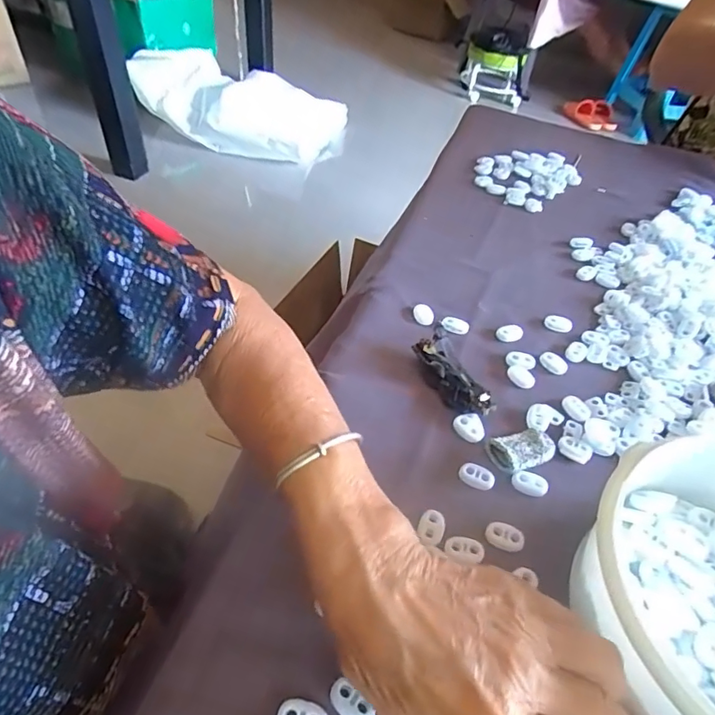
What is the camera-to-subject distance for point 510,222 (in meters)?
0.554

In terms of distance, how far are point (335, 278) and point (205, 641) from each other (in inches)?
28.21

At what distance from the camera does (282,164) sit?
166.0cm

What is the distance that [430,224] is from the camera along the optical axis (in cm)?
53.6

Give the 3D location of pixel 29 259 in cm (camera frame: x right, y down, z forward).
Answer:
(-12.6, -3.7, 20.0)

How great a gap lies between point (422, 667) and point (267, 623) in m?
0.097

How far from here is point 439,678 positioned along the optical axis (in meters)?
0.175

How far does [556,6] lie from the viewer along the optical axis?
194.5cm

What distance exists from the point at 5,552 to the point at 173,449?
1.362 feet

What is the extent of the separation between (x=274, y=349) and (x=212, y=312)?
0.038 m

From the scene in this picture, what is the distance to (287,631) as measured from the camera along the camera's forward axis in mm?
239

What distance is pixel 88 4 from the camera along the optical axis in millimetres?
1291

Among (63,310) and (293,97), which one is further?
(293,97)

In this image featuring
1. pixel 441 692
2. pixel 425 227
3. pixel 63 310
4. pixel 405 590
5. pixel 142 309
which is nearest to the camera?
pixel 441 692

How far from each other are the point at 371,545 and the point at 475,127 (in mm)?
672

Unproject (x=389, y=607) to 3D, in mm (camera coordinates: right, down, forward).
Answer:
(13, 100, 191)

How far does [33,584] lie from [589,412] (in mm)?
346

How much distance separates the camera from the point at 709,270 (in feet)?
1.613

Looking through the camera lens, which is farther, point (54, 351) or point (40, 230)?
point (54, 351)

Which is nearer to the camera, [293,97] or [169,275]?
[169,275]

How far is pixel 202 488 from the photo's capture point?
0.605 metres

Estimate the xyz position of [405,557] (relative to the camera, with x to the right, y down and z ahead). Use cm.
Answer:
(2.1, 8.7, 20.8)

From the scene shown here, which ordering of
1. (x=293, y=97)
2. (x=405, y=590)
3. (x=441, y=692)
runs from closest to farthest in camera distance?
1. (x=441, y=692)
2. (x=405, y=590)
3. (x=293, y=97)
